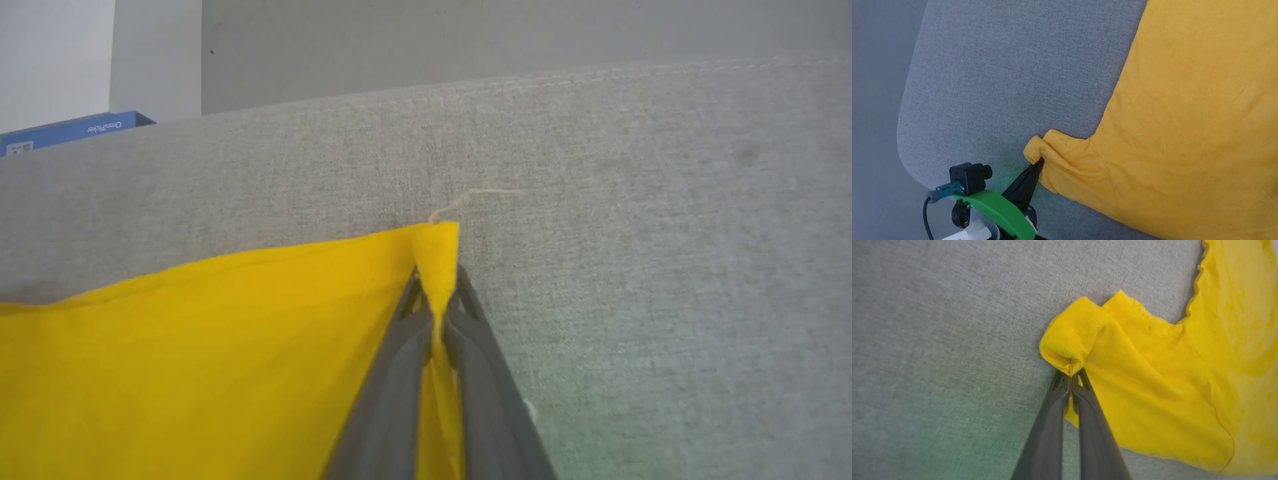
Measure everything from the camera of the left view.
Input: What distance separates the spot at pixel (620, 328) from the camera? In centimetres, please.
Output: approximately 10.8 centimetres
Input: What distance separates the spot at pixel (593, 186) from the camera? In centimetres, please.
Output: approximately 12.1 centimetres
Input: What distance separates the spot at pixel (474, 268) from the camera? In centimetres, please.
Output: approximately 11.5 centimetres
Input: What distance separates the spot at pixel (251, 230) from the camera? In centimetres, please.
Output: approximately 12.5 centimetres
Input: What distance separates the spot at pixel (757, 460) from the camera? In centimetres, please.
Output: approximately 9.9 centimetres
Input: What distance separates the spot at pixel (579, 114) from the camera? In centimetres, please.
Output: approximately 12.4 centimetres
